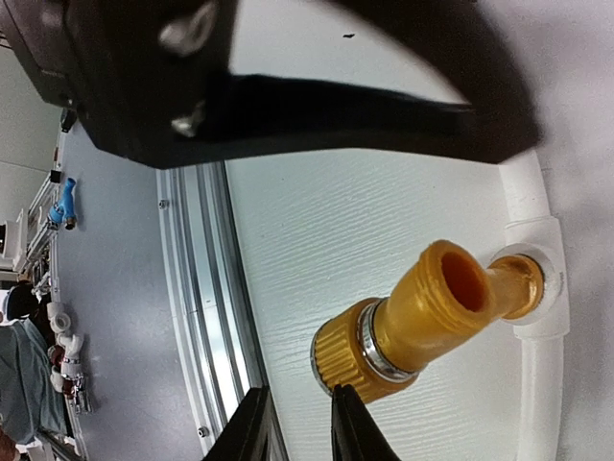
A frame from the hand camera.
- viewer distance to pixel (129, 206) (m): 0.404
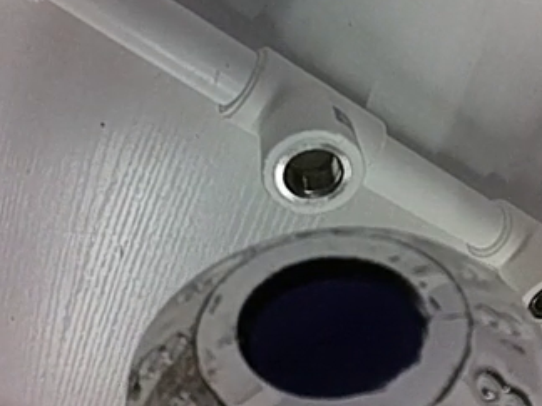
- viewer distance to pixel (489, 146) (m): 0.286
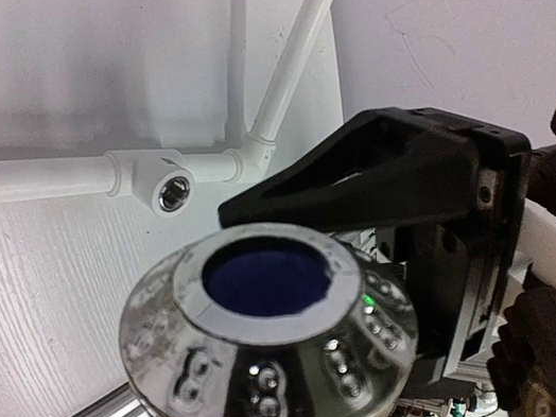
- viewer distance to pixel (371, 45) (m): 0.532
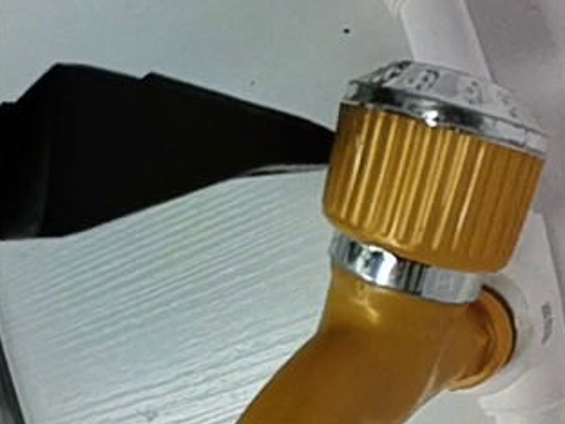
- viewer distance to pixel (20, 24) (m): 0.300
